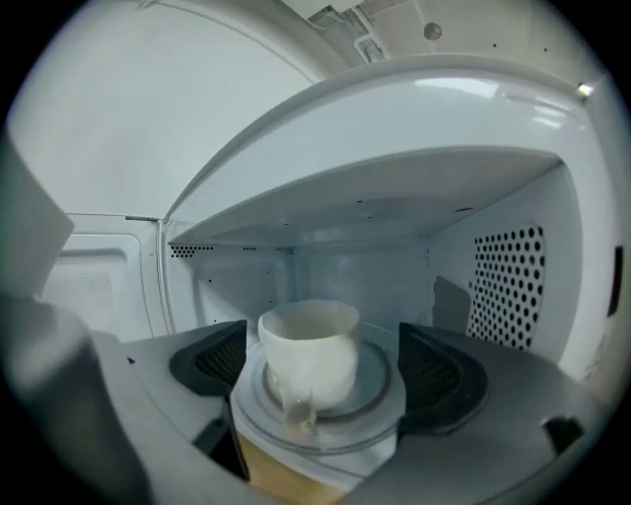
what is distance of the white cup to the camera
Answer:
about 92 mm
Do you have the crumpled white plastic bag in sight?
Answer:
no
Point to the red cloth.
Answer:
I can't spot any red cloth.
